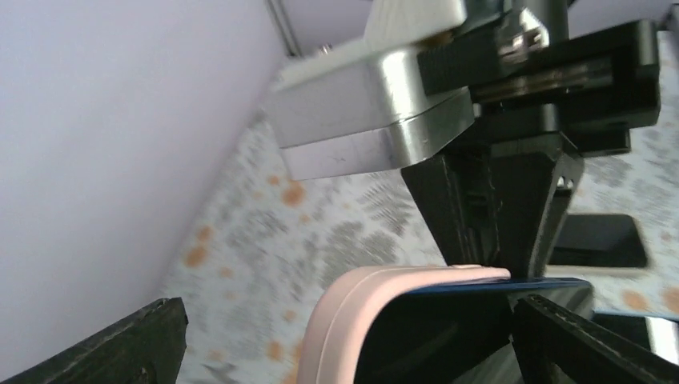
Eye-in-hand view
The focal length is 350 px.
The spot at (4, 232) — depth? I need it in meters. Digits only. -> 0.353
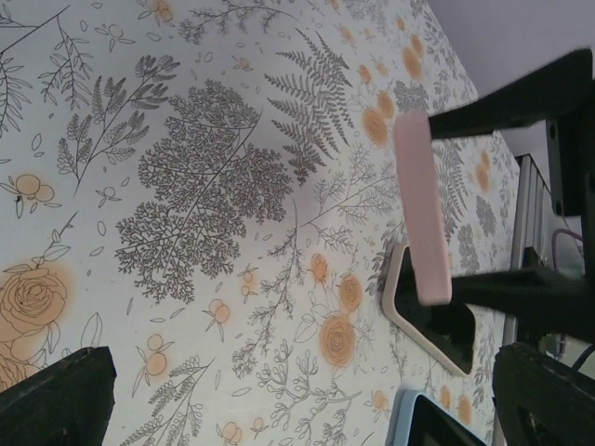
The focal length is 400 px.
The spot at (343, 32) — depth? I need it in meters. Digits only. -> 0.401
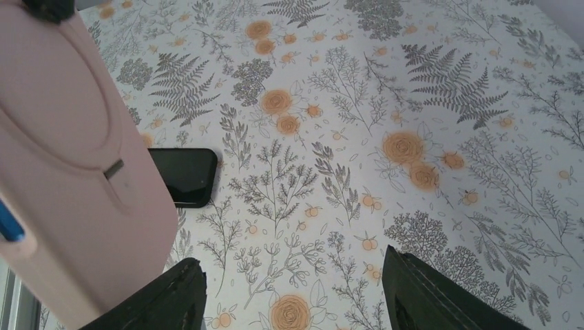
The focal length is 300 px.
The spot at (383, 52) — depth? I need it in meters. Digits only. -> 0.408
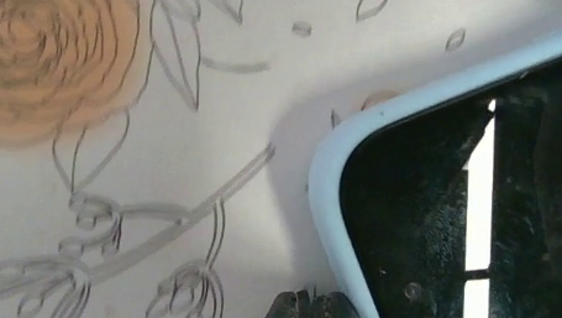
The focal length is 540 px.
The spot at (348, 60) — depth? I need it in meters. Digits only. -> 0.097
